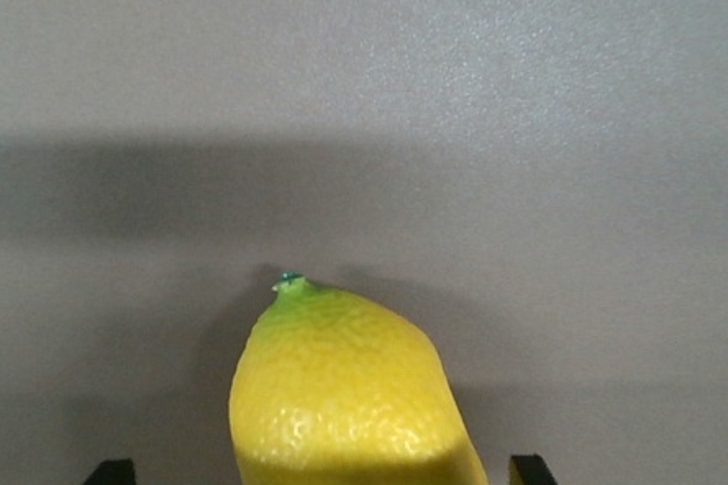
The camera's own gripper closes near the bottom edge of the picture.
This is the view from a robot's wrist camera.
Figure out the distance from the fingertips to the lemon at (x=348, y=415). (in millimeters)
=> 32
